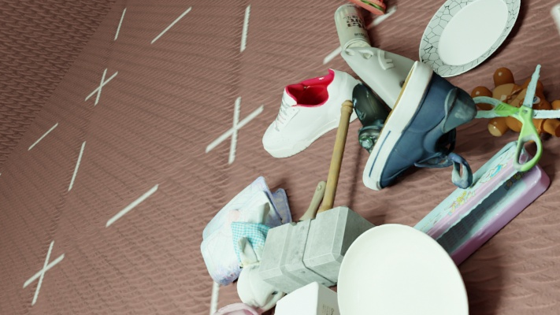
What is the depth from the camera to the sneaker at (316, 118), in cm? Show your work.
Edges: (331, 69), (284, 157)
Real span across the line of sight ≈ 17.6 cm
Span in the image = √((331 - 284)² + (157 - 69)²) = 100 px
Focal length ≈ 720 px
Depth = focal length · real span / span in the image = 720 · 17.6 / 100 = 126.7 cm
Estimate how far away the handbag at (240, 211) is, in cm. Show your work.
Edges: (283, 190), (207, 271)
Real span across the line of sight ≈ 18.7 cm
Span in the image = √((283 - 207)² + (271 - 190)²) = 111 px
Depth = focal length · real span / span in the image = 720 · 18.7 / 111 = 121.3 cm
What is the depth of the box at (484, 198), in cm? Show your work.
Edges: (444, 249), (539, 165)
Real span across the line of sight ≈ 15.8 cm
Span in the image = √((539 - 444)² + (249 - 165)²) = 127 px
Depth = focal length · real span / span in the image = 720 · 15.8 / 127 = 89.6 cm
